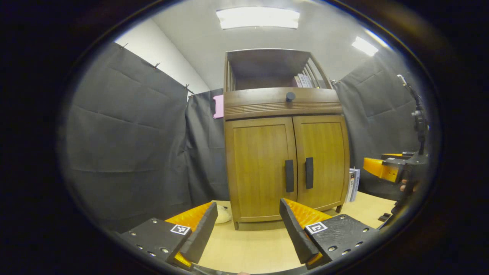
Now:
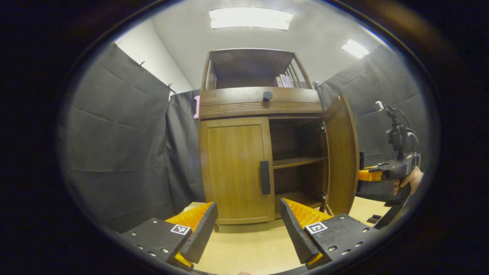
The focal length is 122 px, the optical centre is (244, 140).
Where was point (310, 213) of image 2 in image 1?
on the gripper
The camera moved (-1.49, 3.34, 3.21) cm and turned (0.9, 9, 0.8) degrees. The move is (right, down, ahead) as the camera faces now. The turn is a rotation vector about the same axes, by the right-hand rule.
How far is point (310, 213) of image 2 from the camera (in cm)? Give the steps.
Same point in image 1: it moves with the camera, so can't triangulate
Depth by eye ≈ 8.6 cm
